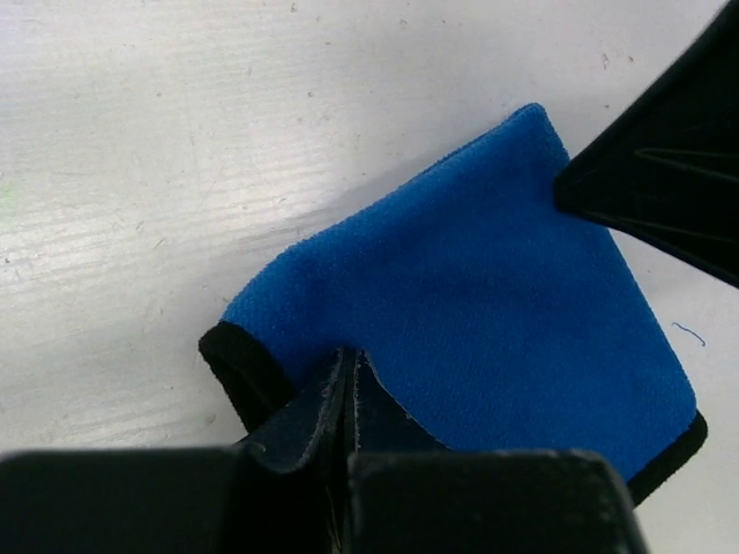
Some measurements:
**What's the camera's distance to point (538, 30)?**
Approximately 19 cm.

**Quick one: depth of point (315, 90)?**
I'd say 16 cm.

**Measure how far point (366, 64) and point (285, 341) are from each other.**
My estimate is 11 cm.

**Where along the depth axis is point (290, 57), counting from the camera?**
The camera is 16 cm from point (290, 57).

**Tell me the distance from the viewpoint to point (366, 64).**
17 cm.

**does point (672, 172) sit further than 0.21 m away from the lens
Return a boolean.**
False

